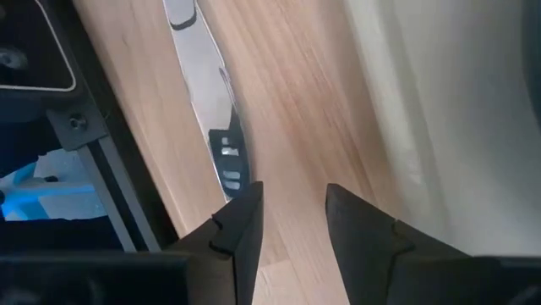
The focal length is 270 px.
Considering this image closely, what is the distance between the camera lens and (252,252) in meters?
0.08

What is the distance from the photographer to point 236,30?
11.5 centimetres

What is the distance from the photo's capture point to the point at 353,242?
8.1cm

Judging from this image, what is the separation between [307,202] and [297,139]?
1.14 inches

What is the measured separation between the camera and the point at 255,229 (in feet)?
0.28

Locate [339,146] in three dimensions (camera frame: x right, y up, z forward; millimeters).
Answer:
(29, 3, 117)

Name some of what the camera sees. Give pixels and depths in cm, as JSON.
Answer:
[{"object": "knife", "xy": [208, 93], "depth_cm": 12.1}]

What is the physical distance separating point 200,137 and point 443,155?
0.344 ft

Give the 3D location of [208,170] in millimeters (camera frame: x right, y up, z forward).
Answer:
(-29, -8, 126)

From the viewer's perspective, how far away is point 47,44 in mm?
106

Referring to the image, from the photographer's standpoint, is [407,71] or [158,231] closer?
[407,71]

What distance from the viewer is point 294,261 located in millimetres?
128

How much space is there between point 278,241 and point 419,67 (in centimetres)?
9.6

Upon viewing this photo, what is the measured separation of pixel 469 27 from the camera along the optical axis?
0.10m

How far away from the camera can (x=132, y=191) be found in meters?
0.13

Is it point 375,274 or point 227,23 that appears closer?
point 375,274

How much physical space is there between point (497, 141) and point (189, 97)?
0.13 m

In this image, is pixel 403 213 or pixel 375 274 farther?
pixel 403 213
